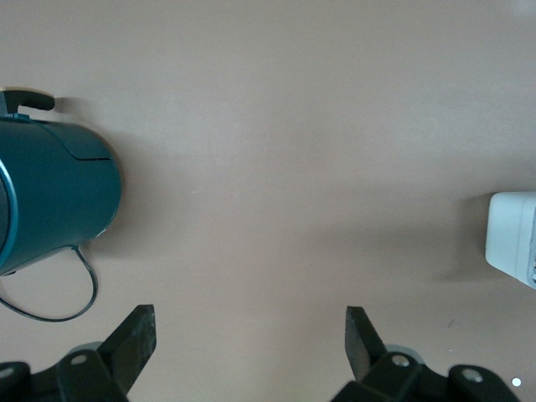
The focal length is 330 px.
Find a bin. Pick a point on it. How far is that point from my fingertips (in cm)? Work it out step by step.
Where the fingertips would meet: pixel (250, 327), depth ≈ 16.4 cm
Bin: pixel (512, 239), depth ≈ 53.5 cm
Ahead = object depth - fingertip depth = 53.5 - 16.4 = 37.1 cm
Right of the fingertips ≈ 41.3 cm
Down from the fingertips ≈ -0.5 cm
Total distance = sqrt(ahead^2 + right^2 + down^2) = sqrt(37.1^2 + 41.3^2 + (-0.5)^2) = 55.5 cm
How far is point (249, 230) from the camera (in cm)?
62.8
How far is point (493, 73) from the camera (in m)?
0.58
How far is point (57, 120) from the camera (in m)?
0.60
